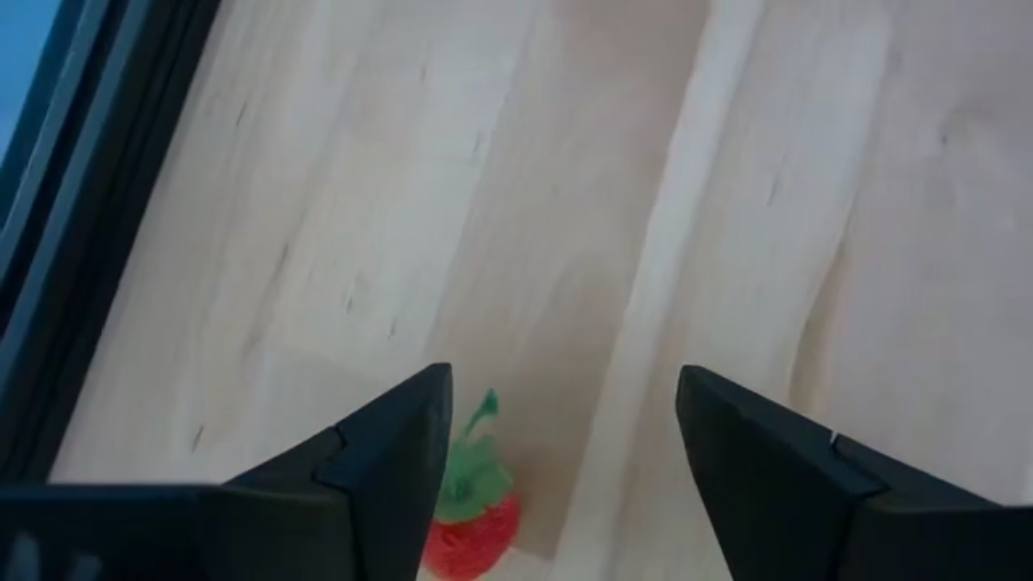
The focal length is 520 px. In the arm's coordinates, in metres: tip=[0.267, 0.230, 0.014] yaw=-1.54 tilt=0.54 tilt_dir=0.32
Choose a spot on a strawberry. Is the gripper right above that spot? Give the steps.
Strawberry: pixel (475, 523)
Spot straight below the gripper: (577, 385)
Gap right in the picture ≈ -0.024 m
Gap up in the picture ≈ -0.032 m
Picture right, in the arm's axes = (cos(yaw), sin(yaw)) = (cos(-1.54), sin(-1.54)) = (0.031, -1.000)
Picture up, in the arm's axes = (-sin(yaw), cos(yaw)) = (1.000, 0.031)
Move = gap right * picture right + gap up * picture up = -0.024 * (0.031, -1.000) + (-0.032) * (1.000, 0.031) = (-0.033, 0.023) m
Goal = tip + move = (0.267, 0.230) + (-0.033, 0.023) = (0.234, 0.253) m
Distance to move = sqrt((-0.033)^2 + 0.023^2) = 0.040 m
Lined up (within 0.02 m)? 0.040 >= 0.02, so no
